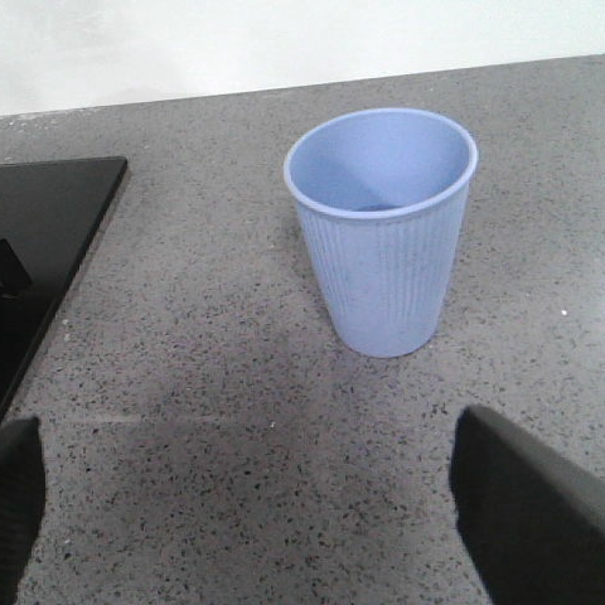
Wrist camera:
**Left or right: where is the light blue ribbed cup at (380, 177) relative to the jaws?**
For the light blue ribbed cup at (380, 177), it's right.

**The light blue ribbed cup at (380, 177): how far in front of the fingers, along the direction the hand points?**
Something like 21.7 centimetres.

